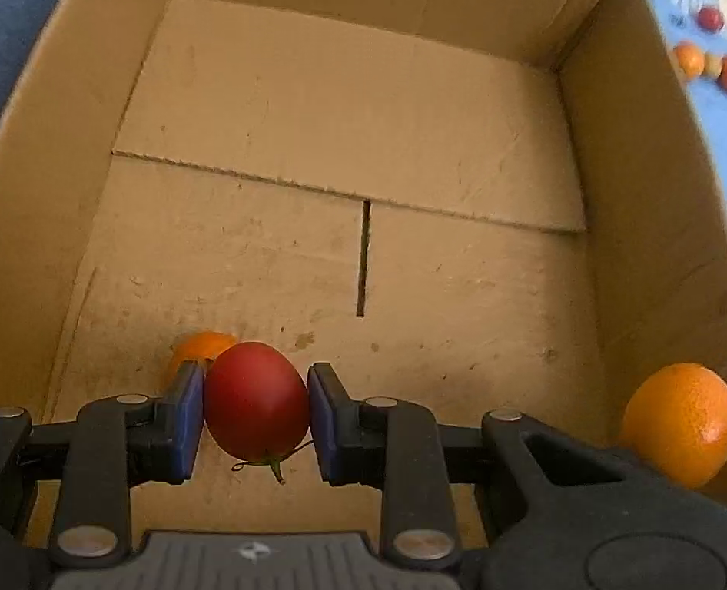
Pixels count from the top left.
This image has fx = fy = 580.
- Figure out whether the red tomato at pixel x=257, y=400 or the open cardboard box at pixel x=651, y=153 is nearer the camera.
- That's the red tomato.
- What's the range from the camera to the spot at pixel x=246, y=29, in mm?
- That's 318 mm.
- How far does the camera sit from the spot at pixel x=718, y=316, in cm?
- 21.1 cm from the camera.
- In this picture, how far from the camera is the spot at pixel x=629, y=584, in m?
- About 0.054 m from the camera.
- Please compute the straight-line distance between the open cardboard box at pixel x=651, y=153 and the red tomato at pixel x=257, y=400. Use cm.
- Approximately 24.4 cm.
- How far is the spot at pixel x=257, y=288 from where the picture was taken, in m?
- That's 0.265 m.
